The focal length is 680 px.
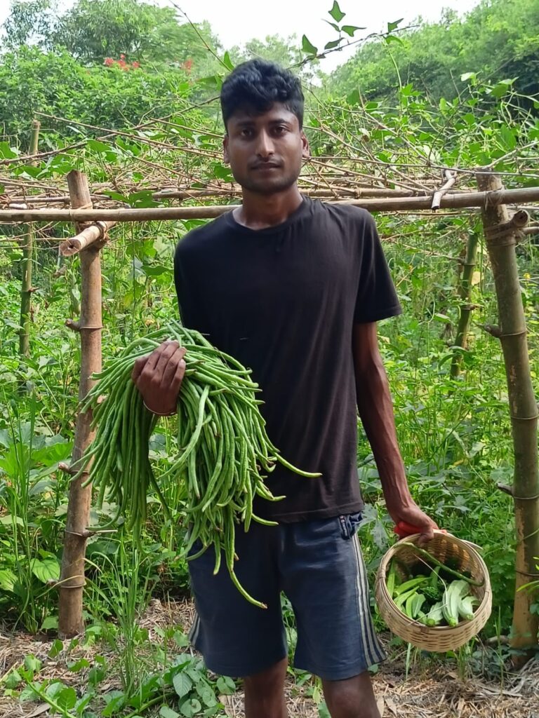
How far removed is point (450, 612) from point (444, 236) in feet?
8.38

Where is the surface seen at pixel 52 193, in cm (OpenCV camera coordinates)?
(-100, -76, 312)

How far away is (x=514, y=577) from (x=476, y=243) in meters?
1.87

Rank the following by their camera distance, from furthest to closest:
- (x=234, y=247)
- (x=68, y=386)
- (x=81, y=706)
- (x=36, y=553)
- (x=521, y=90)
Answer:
1. (x=521, y=90)
2. (x=68, y=386)
3. (x=36, y=553)
4. (x=81, y=706)
5. (x=234, y=247)

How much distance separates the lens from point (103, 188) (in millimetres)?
3139

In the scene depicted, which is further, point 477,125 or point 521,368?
point 477,125

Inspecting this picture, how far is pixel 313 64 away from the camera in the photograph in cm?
244

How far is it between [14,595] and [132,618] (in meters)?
0.72

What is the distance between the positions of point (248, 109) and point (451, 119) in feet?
5.98

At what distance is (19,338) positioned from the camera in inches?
169

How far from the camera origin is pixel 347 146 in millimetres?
2377

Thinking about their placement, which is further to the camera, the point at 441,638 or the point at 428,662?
the point at 428,662

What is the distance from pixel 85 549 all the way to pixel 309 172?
176 centimetres

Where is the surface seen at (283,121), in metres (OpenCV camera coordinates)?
(0.03, -0.56, 1.59)

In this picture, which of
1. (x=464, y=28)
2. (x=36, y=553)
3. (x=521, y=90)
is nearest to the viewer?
(x=36, y=553)

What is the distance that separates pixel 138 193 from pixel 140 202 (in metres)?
0.05

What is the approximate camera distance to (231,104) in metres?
1.60

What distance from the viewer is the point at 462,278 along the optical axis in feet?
12.7

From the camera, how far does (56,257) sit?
6316 mm

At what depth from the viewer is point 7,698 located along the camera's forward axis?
7.94 ft

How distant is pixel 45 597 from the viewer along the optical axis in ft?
9.28

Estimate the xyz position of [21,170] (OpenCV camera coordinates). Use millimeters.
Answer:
(-1035, -786, 2824)

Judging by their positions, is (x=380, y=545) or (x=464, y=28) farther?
(x=464, y=28)
